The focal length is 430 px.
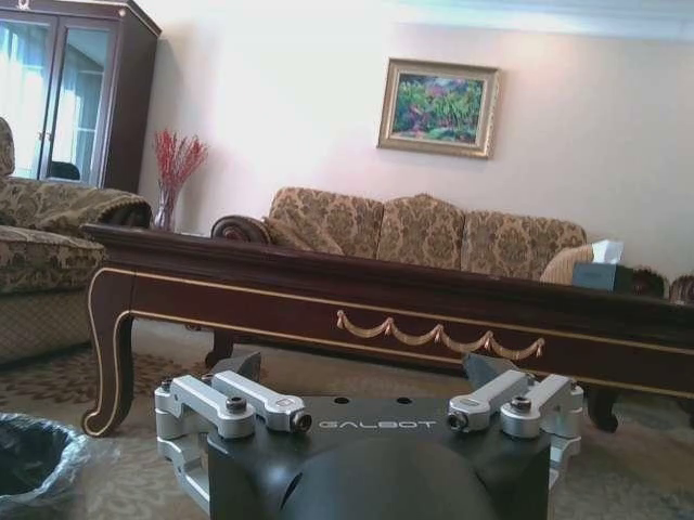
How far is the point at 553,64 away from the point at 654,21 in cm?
70.8

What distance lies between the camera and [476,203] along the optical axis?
3.028m

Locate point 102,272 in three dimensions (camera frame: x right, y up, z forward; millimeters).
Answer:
(-572, -23, 1010)

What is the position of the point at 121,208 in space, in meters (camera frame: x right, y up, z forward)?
(-0.902, 0.224, 1.736)

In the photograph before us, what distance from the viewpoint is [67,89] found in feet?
9.729

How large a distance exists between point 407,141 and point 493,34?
38.73 inches

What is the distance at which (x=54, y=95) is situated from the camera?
2.920 m

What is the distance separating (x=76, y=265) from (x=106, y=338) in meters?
0.574

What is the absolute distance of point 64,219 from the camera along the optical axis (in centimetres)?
164.7

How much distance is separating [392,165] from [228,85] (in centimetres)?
140.1

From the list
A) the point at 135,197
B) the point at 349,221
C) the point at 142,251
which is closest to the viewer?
the point at 142,251

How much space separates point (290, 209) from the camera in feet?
7.868

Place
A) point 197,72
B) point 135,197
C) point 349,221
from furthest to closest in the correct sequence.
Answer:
1. point 197,72
2. point 349,221
3. point 135,197

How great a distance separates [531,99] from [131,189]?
2.987 m

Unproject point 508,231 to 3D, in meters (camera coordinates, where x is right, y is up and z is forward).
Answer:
(1.056, 0.201, 2.681)

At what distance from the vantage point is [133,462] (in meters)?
0.935

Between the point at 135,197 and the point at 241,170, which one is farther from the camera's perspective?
the point at 241,170

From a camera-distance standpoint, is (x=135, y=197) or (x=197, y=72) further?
(x=197, y=72)

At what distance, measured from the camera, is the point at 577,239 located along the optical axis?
8.659 feet

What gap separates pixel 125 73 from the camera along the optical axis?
2.951 metres

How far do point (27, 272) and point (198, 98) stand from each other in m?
2.382

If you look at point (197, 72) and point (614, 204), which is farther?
point (197, 72)

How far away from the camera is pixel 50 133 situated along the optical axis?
2938mm
